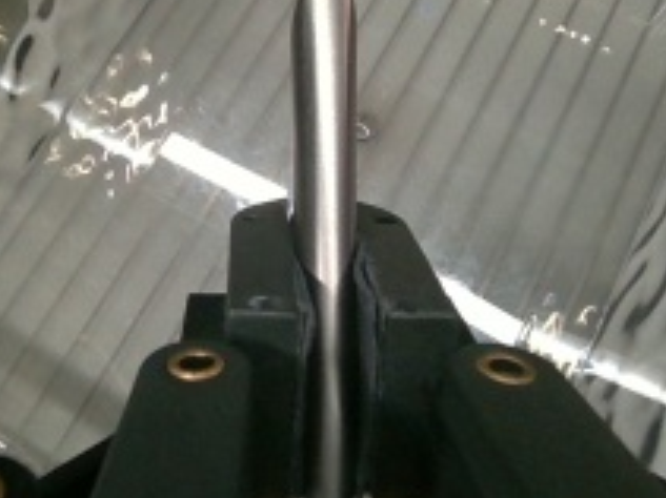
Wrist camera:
Q: How far back from the lens is pixel (516, 143), in millimetres?
A: 195 millimeters or so.
Q: How far back from the lens is pixel (538, 310), in millimetres?
A: 182 millimeters or so.
Q: How far back from the lens is pixel (197, 256), in millimetres?
A: 177 millimeters or so.
Q: How far back from the lens is pixel (153, 20), in millimetres?
A: 193 millimeters or so.
Q: How far back from the lens is pixel (159, 52), in millimetres?
A: 191 millimeters or so.
Q: How far back from the lens is pixel (550, 237), in millimetres?
A: 188 millimeters or so.
Q: Straight-line distance, pixel (550, 237) to pixel (153, 20), in millimetres?
A: Straight line: 126 millimeters.
